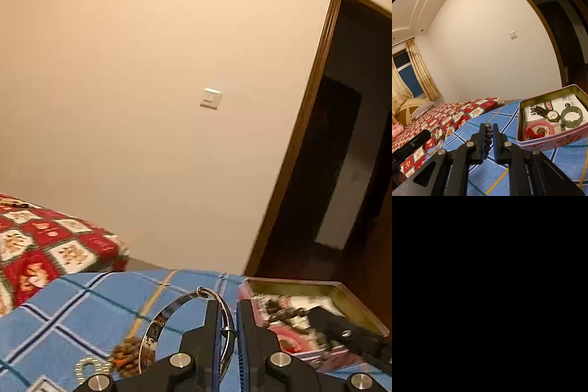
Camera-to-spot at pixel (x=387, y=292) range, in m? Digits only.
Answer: 1.14
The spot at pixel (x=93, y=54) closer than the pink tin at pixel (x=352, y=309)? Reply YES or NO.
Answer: NO
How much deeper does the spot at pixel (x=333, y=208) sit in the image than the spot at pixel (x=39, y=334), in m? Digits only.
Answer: 2.69
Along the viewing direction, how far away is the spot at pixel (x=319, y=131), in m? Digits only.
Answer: 2.76
